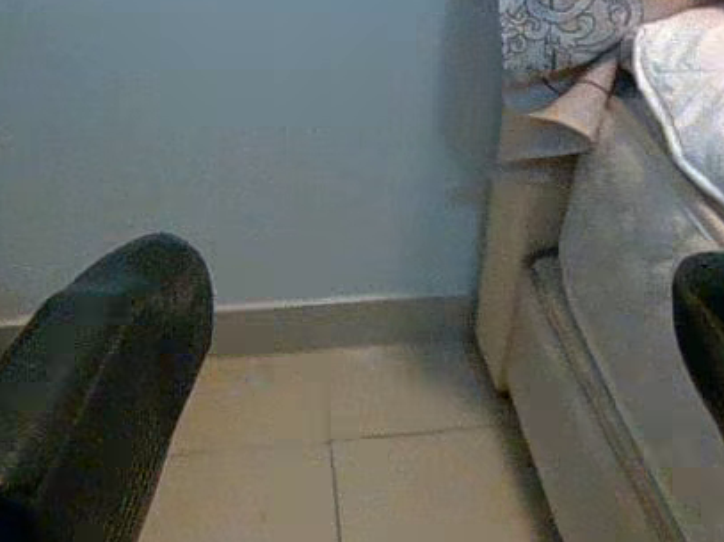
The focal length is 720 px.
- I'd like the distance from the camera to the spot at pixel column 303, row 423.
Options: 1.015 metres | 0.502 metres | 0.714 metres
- 1.015 metres
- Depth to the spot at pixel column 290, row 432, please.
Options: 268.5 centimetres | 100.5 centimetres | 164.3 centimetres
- 100.5 centimetres
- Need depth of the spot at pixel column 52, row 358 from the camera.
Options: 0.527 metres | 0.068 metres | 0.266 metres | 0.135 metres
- 0.068 metres
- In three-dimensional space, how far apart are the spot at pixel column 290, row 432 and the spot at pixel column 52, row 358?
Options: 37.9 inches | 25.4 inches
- 37.9 inches
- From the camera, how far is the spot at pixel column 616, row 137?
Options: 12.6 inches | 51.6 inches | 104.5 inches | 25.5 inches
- 25.5 inches
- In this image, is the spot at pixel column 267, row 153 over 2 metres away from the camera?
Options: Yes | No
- No
